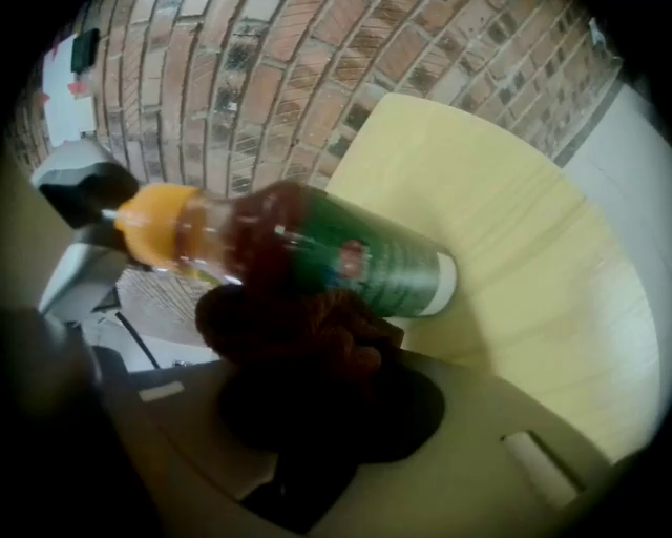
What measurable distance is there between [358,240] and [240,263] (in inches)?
2.26

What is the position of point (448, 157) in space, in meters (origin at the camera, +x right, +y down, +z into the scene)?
(0.089, -0.084, 0.097)

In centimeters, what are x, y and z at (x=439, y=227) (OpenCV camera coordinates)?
(7.4, -2.5, 10.2)

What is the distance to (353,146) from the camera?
0.890ft

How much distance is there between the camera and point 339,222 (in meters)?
0.077

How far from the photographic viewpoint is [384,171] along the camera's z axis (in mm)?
172

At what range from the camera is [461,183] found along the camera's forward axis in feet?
0.289

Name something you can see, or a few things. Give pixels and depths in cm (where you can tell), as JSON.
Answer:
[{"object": "bottle", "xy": [347, 257], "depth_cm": 7.9}, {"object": "bunched brown cloth", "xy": [299, 337]}, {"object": "yellow table", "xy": [526, 242]}]

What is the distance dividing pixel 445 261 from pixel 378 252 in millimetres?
63

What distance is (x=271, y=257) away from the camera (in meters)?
0.068

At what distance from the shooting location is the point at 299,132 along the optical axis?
0.837 ft

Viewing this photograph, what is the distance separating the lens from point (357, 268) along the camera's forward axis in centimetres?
8.2

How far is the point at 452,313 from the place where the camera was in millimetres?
84

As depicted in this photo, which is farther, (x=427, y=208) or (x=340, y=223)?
(x=427, y=208)

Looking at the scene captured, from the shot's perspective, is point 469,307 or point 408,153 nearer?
point 469,307

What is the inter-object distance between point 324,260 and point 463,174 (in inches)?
4.49

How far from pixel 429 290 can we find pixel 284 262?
3.78 inches

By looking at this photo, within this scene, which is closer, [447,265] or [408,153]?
[447,265]
